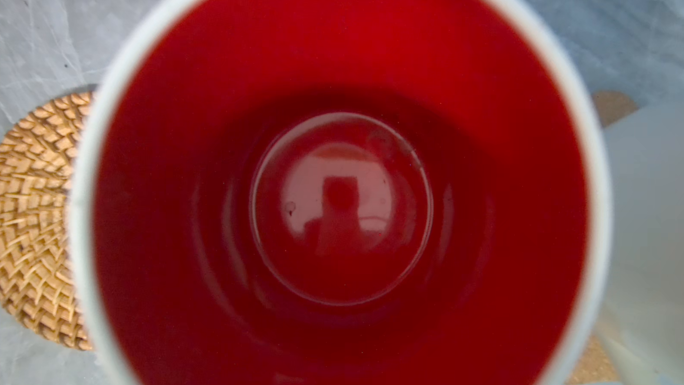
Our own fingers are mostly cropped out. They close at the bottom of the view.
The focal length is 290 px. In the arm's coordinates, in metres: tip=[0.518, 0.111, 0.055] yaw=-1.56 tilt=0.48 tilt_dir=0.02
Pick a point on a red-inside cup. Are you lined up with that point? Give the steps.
Red-inside cup: at (342, 200)
Where the gripper would land: (345, 324)
Offset right in the image ≈ 0.000 m
Offset up in the image ≈ 0.053 m
Image right, in the arm's axes = (cos(yaw), sin(yaw)) = (cos(-1.56), sin(-1.56)) = (0.011, -1.000)
Image up, in the arm's axes = (-sin(yaw), cos(yaw)) = (1.000, 0.011)
Move = offset right × image right + offset up × image up = 0.000 × (0.011, -1.000) + 0.053 × (1.000, 0.011) = (0.053, 0.001) m
Goal = tip + move = (0.518, 0.111) + (0.053, 0.001) = (0.571, 0.112) m
Distance to move = √(0.053² + 0.001²) = 0.053 m
Lined up (within 0.02 m)? 0.053 ≥ 0.02, so no
